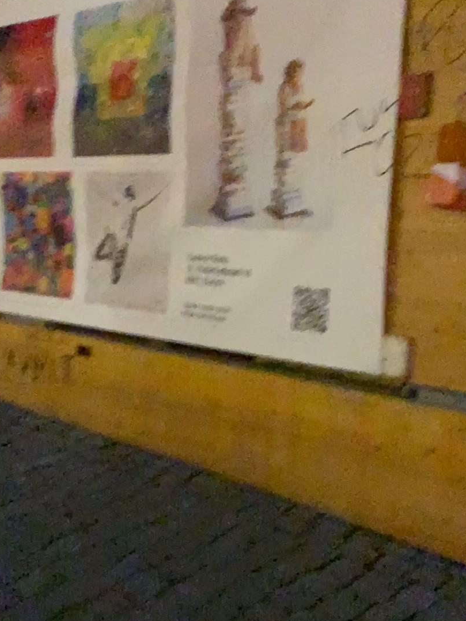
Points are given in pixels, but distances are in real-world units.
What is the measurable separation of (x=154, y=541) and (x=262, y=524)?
0.39m

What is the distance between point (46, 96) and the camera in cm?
439

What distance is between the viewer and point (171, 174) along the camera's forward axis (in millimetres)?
3790

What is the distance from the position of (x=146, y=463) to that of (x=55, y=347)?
0.91 metres

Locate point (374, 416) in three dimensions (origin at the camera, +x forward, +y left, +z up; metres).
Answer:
(3.08, -0.48, -0.36)

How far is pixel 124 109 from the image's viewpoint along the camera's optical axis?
400 centimetres

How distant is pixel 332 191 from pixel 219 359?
2.80ft

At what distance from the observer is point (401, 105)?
3030 millimetres

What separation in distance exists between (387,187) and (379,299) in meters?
0.38

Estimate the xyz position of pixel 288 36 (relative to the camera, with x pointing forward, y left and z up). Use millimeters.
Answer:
(3332, -201, 990)

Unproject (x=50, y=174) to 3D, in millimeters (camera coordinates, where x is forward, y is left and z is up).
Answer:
(4397, 868, 649)

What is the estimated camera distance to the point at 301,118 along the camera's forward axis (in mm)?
3307

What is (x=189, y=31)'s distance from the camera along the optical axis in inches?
145

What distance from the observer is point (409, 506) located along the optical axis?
3019 millimetres

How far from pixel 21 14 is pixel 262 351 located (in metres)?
2.21

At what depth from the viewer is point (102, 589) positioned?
269cm

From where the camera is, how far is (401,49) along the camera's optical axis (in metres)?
3.02
